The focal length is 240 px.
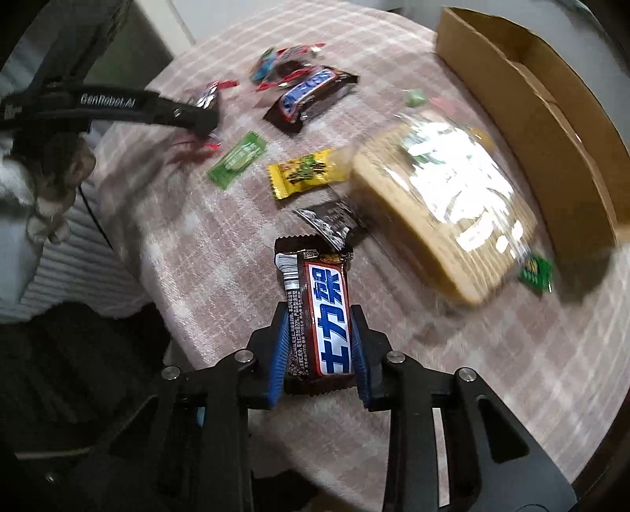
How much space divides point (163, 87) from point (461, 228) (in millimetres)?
379

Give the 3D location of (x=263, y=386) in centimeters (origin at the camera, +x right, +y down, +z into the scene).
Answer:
(-1.7, 4.4, 6.7)

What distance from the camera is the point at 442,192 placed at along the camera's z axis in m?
0.118

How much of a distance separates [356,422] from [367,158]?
162mm

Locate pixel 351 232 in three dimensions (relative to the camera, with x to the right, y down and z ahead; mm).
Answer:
(22, -10, 149)

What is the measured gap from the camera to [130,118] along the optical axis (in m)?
0.088

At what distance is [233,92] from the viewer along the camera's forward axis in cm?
19.8

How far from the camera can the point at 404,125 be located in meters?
0.132

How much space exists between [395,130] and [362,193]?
47 mm

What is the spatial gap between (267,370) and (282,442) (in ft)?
0.342

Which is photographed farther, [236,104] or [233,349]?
[236,104]

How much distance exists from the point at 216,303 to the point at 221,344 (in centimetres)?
2.8

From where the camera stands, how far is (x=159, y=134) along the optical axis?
0.664 ft

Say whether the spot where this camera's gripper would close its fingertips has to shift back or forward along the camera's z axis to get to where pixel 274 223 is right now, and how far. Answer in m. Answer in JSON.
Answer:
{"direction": "forward", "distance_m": 0.030}

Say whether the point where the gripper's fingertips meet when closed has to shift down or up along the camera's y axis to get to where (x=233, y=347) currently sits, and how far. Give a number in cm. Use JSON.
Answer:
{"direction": "down", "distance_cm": 2.8}

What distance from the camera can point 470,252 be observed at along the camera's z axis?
0.109 metres

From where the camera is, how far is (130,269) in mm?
169

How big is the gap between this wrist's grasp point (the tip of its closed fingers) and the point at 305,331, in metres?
0.029

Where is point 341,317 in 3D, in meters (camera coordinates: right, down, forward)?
(0.011, 0.031, 0.105)

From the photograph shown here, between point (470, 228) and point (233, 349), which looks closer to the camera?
point (470, 228)

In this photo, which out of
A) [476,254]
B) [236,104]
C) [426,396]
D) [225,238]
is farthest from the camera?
[236,104]

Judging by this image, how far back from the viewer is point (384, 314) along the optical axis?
138mm

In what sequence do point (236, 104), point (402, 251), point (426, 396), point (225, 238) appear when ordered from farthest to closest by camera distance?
1. point (236, 104)
2. point (225, 238)
3. point (402, 251)
4. point (426, 396)

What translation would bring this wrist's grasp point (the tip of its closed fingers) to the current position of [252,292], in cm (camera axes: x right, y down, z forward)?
(-4.2, -0.9, 2.2)

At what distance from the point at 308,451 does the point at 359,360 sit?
105 mm

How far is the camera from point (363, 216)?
0.491ft

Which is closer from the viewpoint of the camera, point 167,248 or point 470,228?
point 470,228
